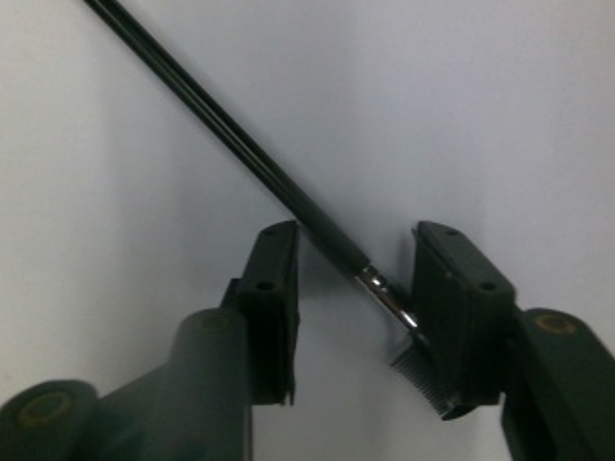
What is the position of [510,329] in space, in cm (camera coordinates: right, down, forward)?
(3.3, 1.6, 6.7)

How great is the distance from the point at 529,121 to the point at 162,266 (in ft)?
0.33

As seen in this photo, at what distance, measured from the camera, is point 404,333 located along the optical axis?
0.370 ft

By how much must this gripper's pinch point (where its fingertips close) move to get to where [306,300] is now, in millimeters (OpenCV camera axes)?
(-13, 13, 1)

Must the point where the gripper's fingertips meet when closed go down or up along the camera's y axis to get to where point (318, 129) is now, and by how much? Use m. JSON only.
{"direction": "up", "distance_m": 0.031}

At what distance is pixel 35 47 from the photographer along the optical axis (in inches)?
4.18

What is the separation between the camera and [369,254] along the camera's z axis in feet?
0.36

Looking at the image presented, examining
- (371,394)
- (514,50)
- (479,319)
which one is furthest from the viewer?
(371,394)

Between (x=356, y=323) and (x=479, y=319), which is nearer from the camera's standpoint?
(x=479, y=319)

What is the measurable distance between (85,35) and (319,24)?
2.30 inches

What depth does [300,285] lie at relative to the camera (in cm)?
11.3

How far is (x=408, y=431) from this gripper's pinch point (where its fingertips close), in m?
0.05

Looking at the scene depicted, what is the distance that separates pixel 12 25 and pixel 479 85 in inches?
4.58

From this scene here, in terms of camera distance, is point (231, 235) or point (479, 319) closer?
point (479, 319)

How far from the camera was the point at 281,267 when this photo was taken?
0.07 meters

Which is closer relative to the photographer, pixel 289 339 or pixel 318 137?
pixel 289 339

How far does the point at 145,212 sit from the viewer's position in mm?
112

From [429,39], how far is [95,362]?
0.13m

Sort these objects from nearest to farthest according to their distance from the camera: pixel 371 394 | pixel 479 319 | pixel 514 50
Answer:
pixel 479 319 < pixel 514 50 < pixel 371 394

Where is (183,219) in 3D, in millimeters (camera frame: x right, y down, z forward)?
(-33, -3, 112)

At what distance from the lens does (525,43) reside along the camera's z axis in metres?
0.10

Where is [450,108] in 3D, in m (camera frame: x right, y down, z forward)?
(0.035, -0.030, 0.101)

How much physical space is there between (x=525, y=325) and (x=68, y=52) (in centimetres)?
11.9

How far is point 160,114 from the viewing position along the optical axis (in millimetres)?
107

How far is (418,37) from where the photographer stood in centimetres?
9.8

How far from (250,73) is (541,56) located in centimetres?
7.0

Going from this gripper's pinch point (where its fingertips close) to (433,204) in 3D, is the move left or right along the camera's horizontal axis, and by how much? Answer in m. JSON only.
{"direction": "right", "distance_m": 0.020}
